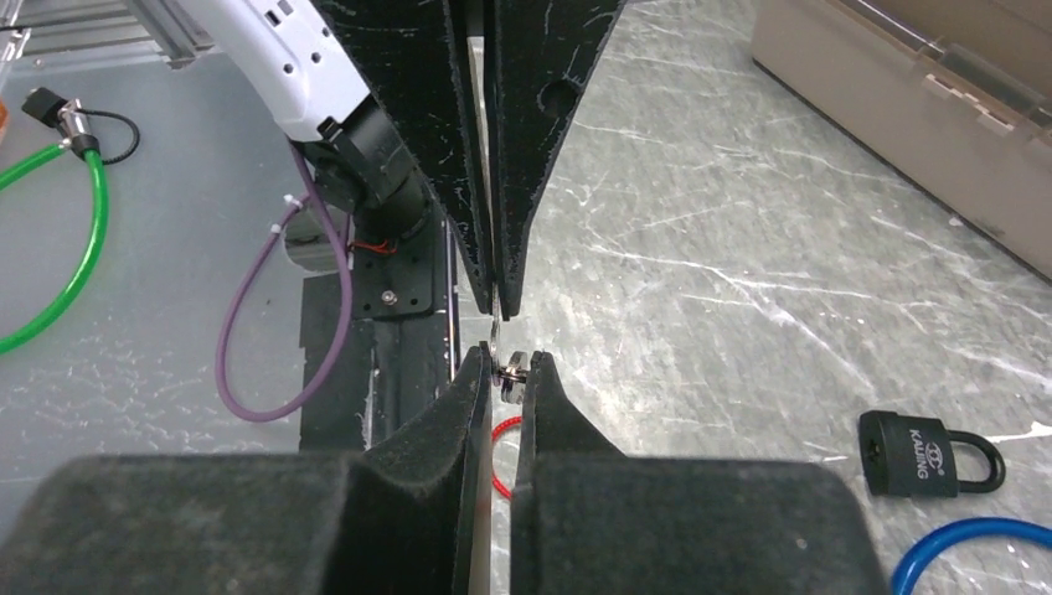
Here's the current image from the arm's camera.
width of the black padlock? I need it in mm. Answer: 51 millimetres
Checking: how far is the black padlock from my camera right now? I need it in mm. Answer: 360 millimetres
